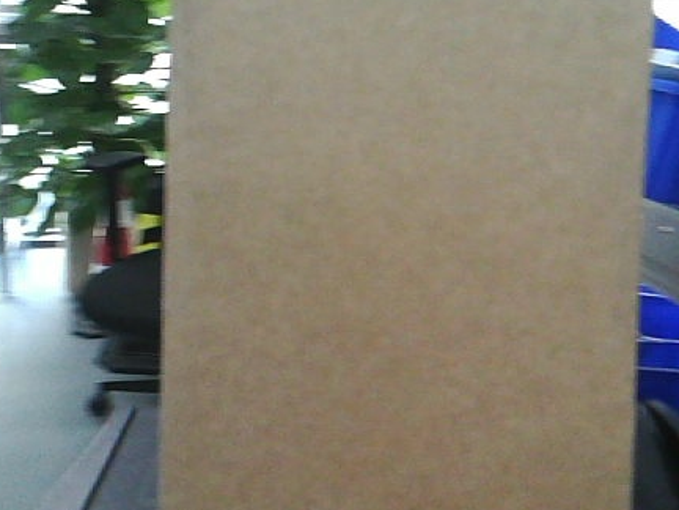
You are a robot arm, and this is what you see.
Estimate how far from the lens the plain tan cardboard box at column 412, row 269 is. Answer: 8.2 centimetres
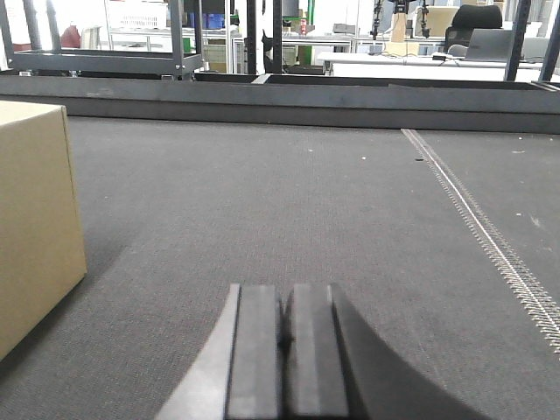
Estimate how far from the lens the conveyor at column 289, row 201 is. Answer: 53.8 centimetres
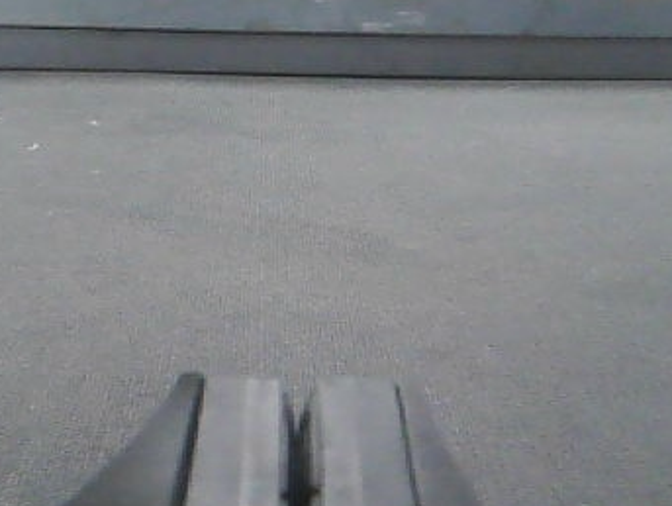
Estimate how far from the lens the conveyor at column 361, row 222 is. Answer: 57.5 centimetres
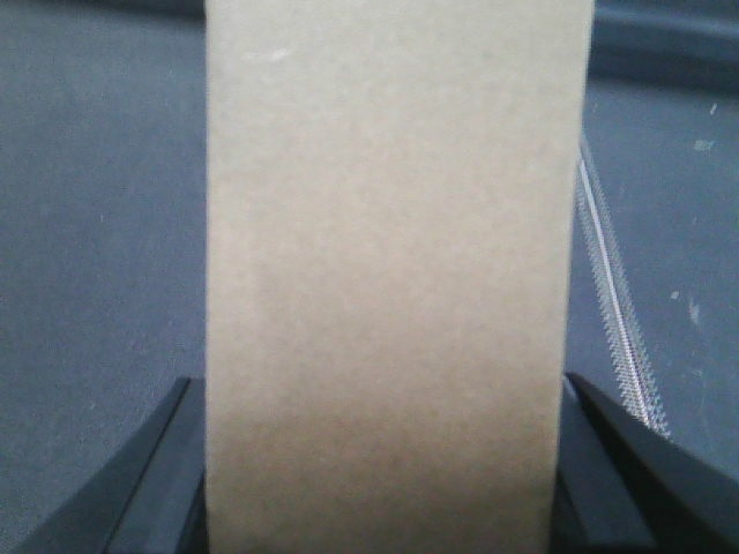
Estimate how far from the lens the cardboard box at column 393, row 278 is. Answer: 7.5 centimetres
